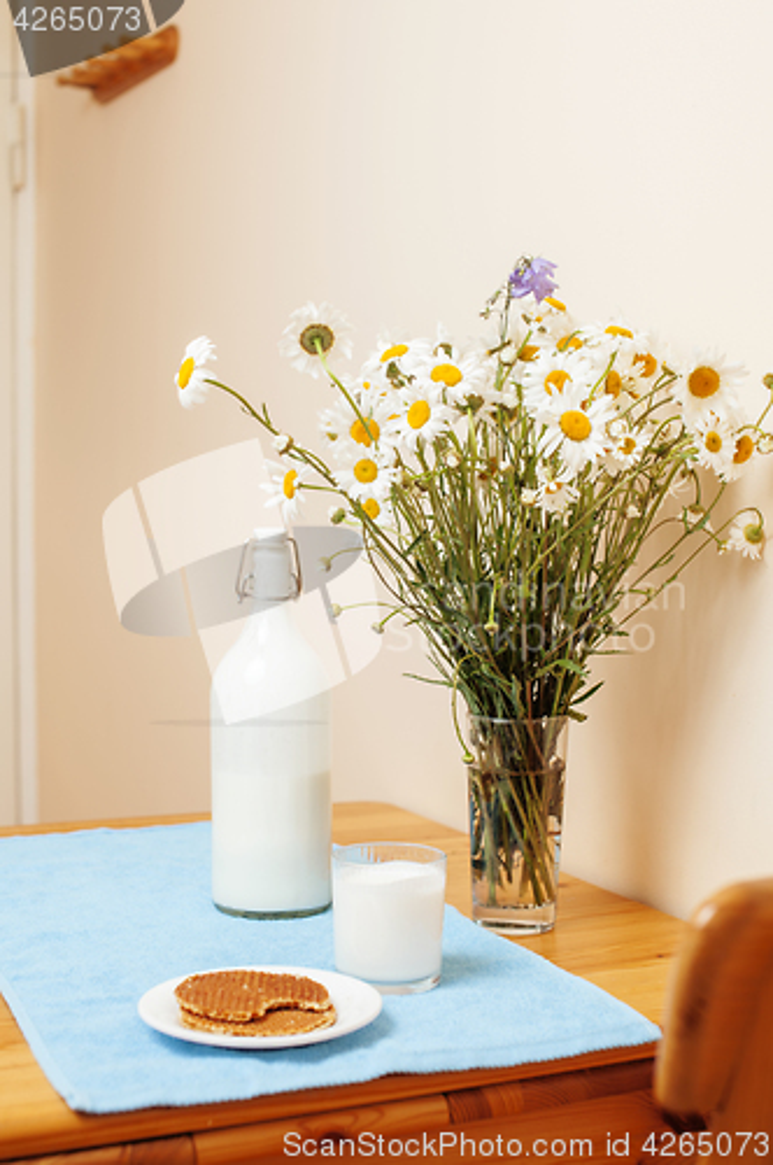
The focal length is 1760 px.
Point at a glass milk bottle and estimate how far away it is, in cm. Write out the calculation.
Pixel: (273, 753)
Edges: (273, 530), (273, 916)
Apparent span = 916 - 530 = 386 px
Actual span: about 30.7 cm
Depth = focal length * actual span / apparent span = 1760 * 30.7 / 386 = 140.0 cm
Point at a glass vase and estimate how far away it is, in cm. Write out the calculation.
Pixel: (515, 821)
Edges: (513, 935), (518, 721)
Apparent span = sqrt((518 - 513)^2 + (935 - 721)^2) = 214 px
Actual span: about 16.4 cm
Depth = focal length * actual span / apparent span = 1760 * 16.4 / 214 = 134.9 cm
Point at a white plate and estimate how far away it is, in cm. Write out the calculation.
Pixel: (338, 986)
Edges: (140, 1017), (380, 1005)
Apparent span = sqrt((380 - 140)^2 + (1017 - 1005)^2) = 240 px
Actual span: about 15.7 cm
Depth = focal length * actual span / apparent span = 1760 * 15.7 / 240 = 115.1 cm
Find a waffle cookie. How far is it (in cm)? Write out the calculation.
Pixel: (250, 996)
Edges: (175, 996), (329, 996)
Apparent span = 329 - 175 = 154 px
Actual span: about 10.0 cm
Depth = focal length * actual span / apparent span = 1760 * 10.0 / 154 = 114.3 cm
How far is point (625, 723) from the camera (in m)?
1.534
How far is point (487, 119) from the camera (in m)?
1.723
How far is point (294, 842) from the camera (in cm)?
139.5
